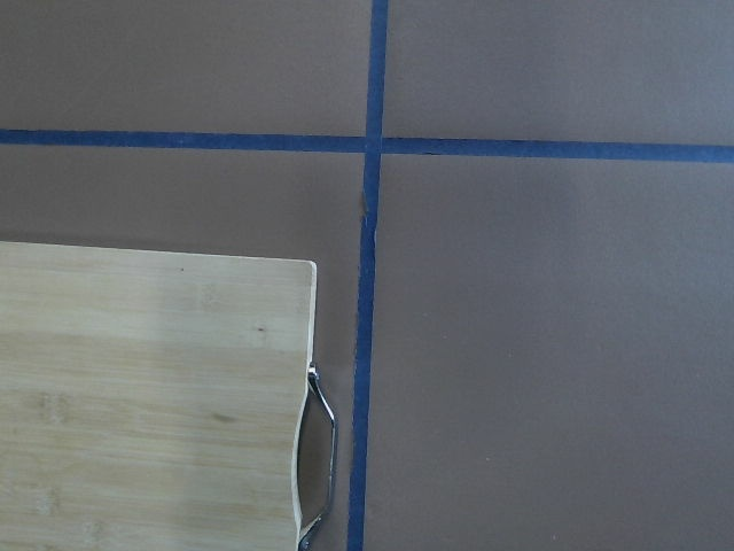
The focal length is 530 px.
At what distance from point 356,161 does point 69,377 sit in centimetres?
22.2

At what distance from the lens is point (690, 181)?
0.322 metres

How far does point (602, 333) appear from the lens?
0.325 meters

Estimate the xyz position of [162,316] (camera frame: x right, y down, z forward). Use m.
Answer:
(-0.127, 0.026, 0.328)

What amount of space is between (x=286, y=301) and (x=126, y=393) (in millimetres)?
113

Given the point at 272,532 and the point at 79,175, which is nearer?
the point at 272,532

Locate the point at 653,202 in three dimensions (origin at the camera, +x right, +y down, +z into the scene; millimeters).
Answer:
(174, -43, 323)

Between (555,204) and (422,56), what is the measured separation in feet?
0.407

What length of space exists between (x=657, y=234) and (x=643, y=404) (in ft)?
0.341

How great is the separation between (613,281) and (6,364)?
376mm

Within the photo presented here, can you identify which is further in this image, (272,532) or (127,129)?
(127,129)

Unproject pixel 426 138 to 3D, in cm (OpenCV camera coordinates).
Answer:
(3.6, -8.5, 33.2)

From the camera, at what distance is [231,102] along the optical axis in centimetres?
33.9

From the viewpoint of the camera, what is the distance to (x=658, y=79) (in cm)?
32.4

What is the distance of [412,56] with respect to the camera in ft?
1.091

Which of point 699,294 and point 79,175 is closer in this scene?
point 699,294

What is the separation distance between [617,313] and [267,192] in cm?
23.0

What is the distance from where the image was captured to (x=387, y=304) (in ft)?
1.091

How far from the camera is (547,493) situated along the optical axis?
0.326 meters

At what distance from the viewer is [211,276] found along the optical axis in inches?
12.89

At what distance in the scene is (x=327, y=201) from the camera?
0.335 metres
